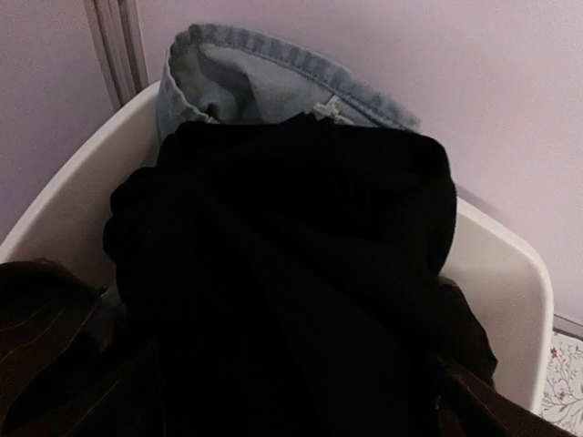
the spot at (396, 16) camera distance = 153 millimetres
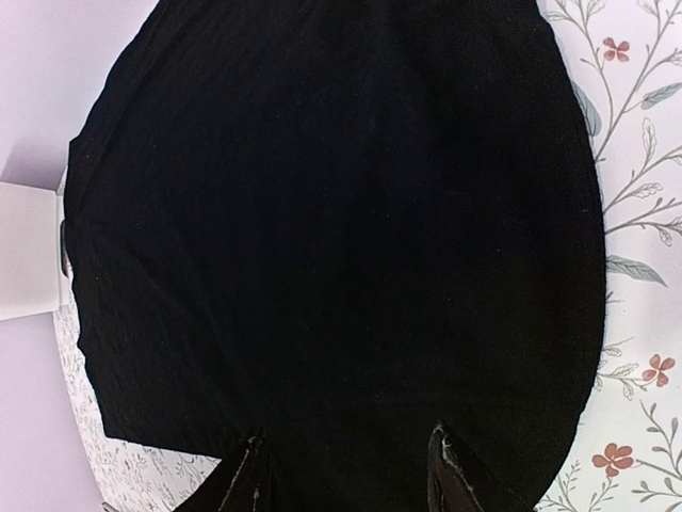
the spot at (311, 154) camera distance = 203 millimetres
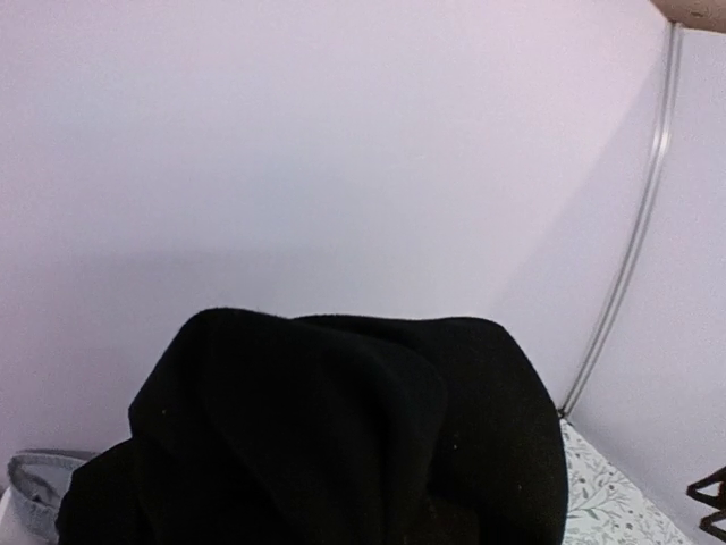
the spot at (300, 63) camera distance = 319 millimetres
